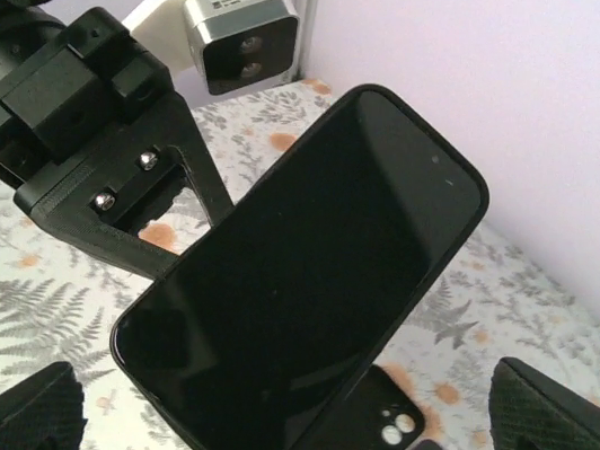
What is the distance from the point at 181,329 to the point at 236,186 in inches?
17.96

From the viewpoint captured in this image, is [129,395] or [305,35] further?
[305,35]

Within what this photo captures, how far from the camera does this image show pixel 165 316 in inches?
6.33

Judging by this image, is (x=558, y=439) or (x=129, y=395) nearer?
(x=558, y=439)

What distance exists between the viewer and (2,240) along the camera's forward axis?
19.70 inches

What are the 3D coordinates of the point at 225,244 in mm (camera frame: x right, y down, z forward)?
(-27, 7, 170)

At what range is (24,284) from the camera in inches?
18.51

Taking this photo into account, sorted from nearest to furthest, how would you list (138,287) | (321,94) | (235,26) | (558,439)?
1. (558,439)
2. (235,26)
3. (138,287)
4. (321,94)

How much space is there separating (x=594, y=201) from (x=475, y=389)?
0.231 meters

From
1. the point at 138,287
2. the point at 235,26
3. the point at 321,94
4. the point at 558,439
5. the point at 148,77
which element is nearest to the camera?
the point at 558,439

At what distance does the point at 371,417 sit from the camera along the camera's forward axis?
16.94 inches

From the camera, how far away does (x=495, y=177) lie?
59.9cm

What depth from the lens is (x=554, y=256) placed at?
0.570 meters

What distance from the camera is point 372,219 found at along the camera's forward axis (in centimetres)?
18.6

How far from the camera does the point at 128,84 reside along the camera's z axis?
0.157 meters

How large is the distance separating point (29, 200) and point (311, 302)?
0.332ft

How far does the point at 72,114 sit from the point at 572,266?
562 mm

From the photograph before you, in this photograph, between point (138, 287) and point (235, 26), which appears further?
point (138, 287)

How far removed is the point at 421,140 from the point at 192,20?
0.336 ft

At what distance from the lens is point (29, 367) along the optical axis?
417 mm

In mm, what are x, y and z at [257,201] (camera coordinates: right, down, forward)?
(-16, -9, 178)

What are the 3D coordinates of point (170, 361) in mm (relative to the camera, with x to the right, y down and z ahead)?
(-43, 45, 157)

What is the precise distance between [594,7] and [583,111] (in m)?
0.095
